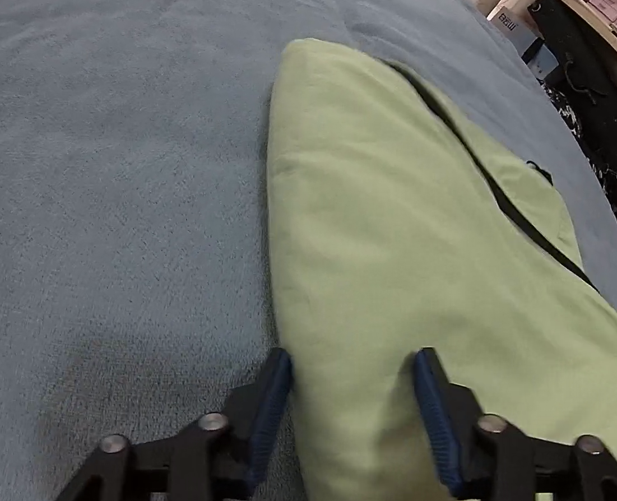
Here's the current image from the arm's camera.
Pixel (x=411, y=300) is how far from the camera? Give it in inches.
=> Somewhere near 5.2 in.
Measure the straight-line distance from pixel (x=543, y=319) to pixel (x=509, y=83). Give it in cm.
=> Around 48.3 cm.
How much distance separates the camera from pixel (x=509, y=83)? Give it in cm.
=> Depth: 46.2 cm.
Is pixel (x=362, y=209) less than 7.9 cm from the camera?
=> no
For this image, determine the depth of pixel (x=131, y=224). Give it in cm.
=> Roughly 14.6 cm.
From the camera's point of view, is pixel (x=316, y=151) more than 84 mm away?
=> yes
